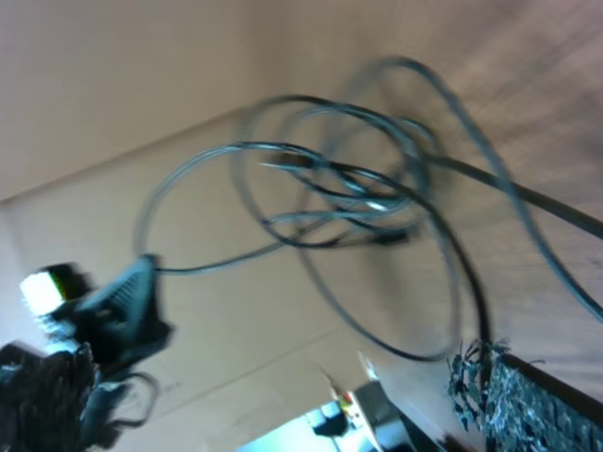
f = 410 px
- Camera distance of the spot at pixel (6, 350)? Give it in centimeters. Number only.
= 38.8
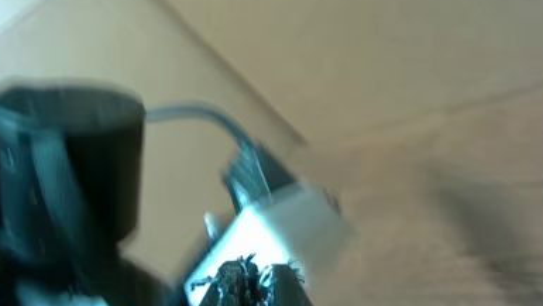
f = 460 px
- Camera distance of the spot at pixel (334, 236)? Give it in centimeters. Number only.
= 14.3
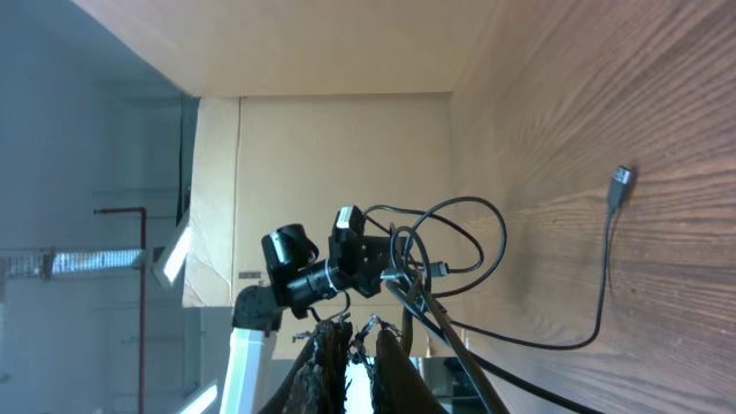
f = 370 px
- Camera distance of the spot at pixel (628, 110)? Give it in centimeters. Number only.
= 31.6
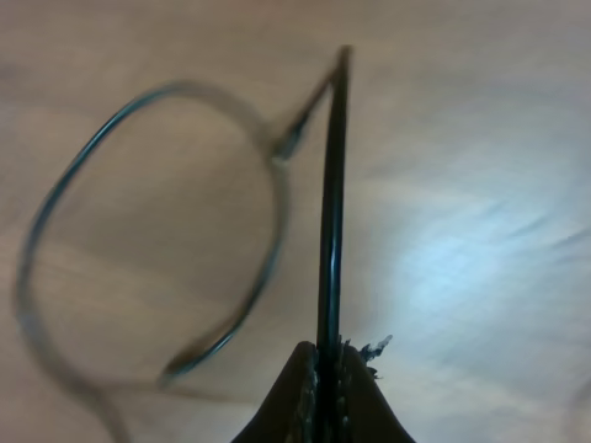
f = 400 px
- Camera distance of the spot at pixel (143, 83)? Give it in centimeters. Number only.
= 31.1
